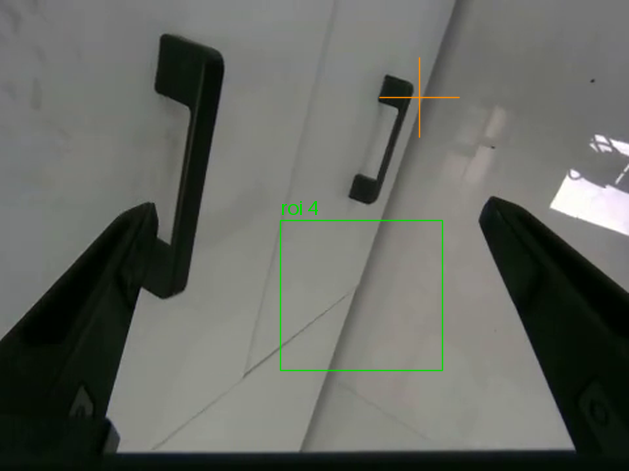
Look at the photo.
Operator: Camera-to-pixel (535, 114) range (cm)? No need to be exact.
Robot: about 47 cm
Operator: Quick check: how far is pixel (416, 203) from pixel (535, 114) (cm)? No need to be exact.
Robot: about 16 cm
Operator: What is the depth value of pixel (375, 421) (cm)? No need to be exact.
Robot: about 67 cm
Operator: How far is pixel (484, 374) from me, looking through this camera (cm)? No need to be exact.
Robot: about 56 cm
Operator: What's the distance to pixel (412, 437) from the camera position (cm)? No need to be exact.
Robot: about 64 cm
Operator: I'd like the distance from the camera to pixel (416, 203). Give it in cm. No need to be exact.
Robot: about 55 cm
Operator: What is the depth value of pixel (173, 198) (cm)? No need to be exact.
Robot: about 20 cm
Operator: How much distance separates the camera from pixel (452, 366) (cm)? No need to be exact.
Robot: about 58 cm
